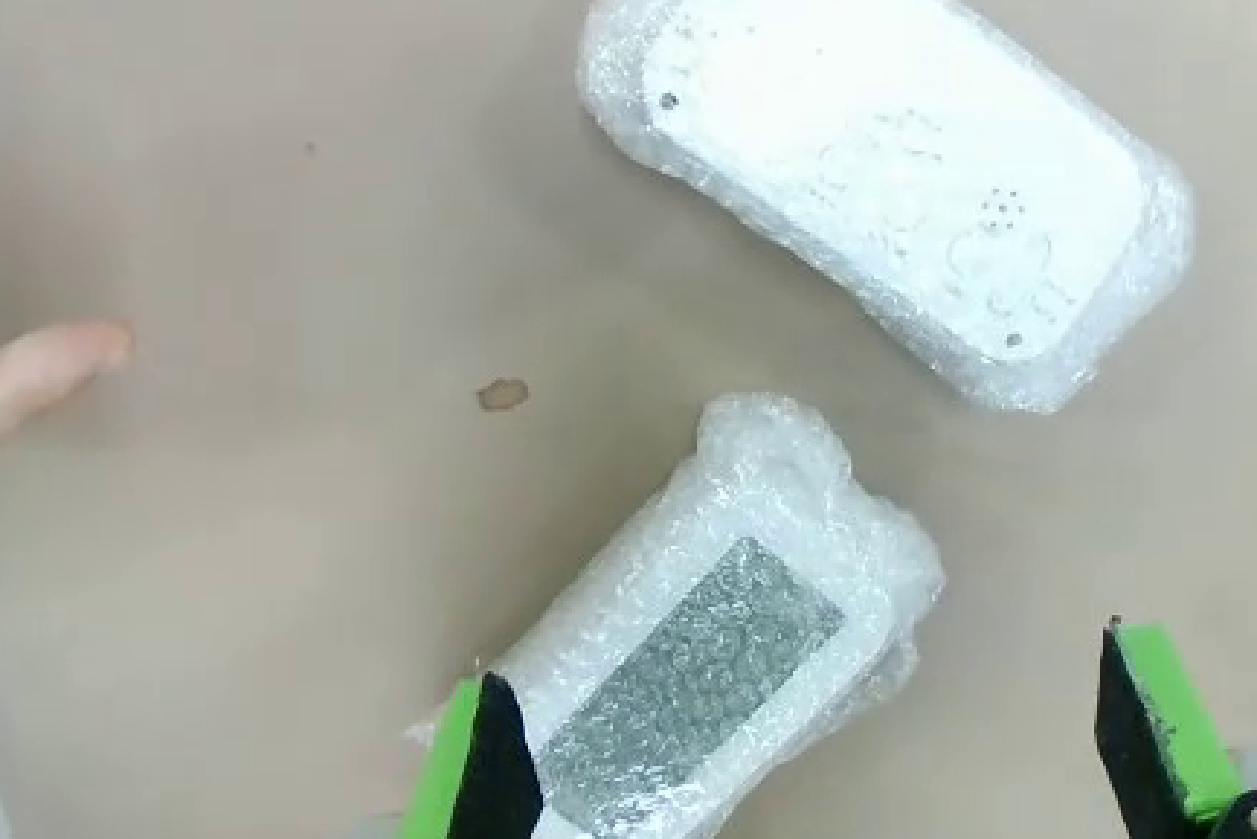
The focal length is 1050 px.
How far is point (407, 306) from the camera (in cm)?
31.5
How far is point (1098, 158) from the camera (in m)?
0.27
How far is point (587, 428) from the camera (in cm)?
32.8
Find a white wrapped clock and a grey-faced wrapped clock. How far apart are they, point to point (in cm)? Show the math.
White wrapped clock: pixel (881, 140), depth ≈ 26.3 cm
Grey-faced wrapped clock: pixel (692, 674), depth ≈ 29.5 cm
Difference across the image ≈ 15.5 cm
Depth difference = 29.5 − 26.3 = 3.2 cm
Total distance = √(difference across the image² + depth difference²) = √(15.5² + 3.2²) = 15.8 cm
